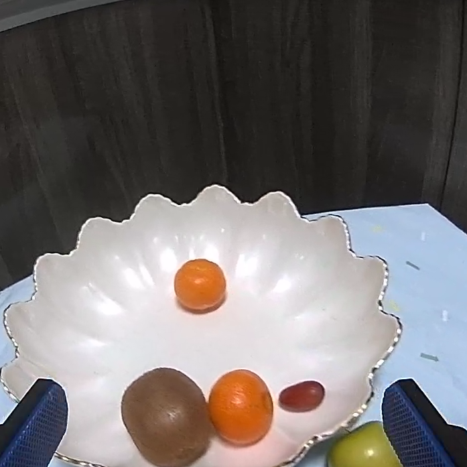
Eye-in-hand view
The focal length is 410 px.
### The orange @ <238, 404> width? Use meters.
0.040

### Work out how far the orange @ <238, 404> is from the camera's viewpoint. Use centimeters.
23.6

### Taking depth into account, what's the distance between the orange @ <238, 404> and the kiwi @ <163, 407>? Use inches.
1.8

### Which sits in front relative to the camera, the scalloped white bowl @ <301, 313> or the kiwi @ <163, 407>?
kiwi

